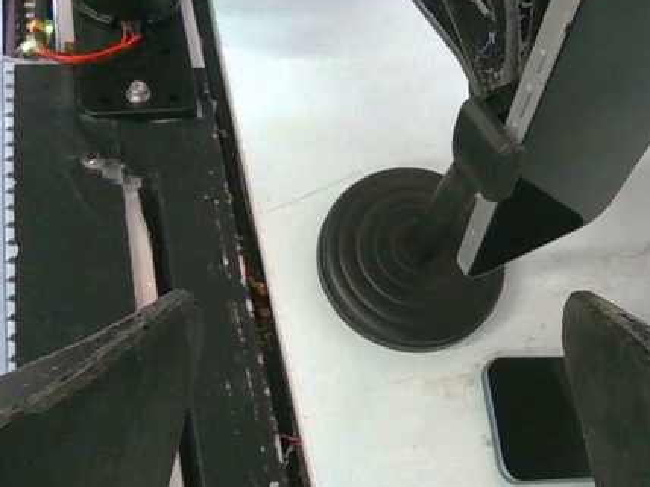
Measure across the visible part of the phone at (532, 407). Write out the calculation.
True span ≈ 6.9 cm
Opposite edges: (524, 356), (546, 482)
Span in the image = √((546 − 524)² + (482 − 356)²) = 128 px
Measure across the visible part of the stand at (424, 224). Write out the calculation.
True span ≈ 10.9 cm
Opposite edges: (386, 171), (489, 312)
Span in the image = √((489 − 386)² + (312 − 171)²) = 175 px
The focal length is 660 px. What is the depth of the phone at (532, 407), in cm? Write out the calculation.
Depth = focal length × true span / span in the image = 660 × 6.9 / 128 = 35.6 cm
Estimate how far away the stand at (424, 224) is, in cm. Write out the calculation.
Depth = focal length × true span / span in the image = 660 × 10.9 / 175 = 41.1 cm
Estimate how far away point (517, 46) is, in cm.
19.9
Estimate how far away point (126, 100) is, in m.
0.40
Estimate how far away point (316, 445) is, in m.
0.34
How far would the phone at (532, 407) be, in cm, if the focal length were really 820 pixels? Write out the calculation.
Depth = focal length × true span / span in the image = 820 × 6.9 / 128 = 44.2 cm
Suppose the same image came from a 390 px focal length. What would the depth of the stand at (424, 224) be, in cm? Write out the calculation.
Depth = focal length × true span / span in the image = 390 × 10.9 / 175 = 24.3 cm
